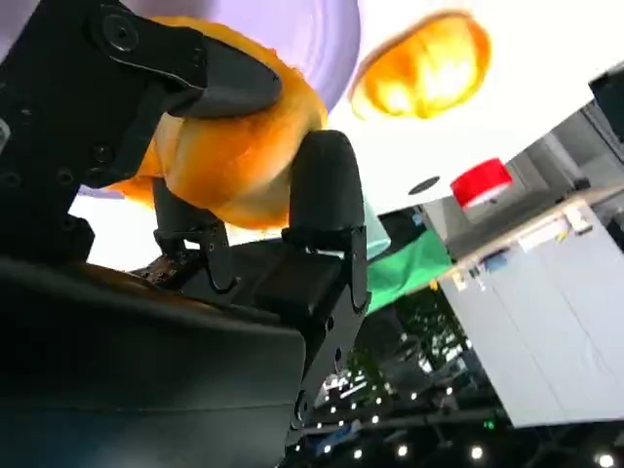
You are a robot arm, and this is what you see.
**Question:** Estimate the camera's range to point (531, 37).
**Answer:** About 1.1 ft.

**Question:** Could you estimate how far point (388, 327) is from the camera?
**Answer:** About 7.4 ft.

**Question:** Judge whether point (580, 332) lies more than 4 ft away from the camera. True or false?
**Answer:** True.

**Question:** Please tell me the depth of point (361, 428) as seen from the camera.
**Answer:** About 16.6 ft.

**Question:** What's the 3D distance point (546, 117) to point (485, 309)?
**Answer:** About 7.0 ft.

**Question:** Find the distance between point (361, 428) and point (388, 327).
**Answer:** About 11.3 ft.

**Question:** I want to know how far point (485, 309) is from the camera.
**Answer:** About 8.0 ft.

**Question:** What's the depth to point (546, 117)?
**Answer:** About 1.8 ft.

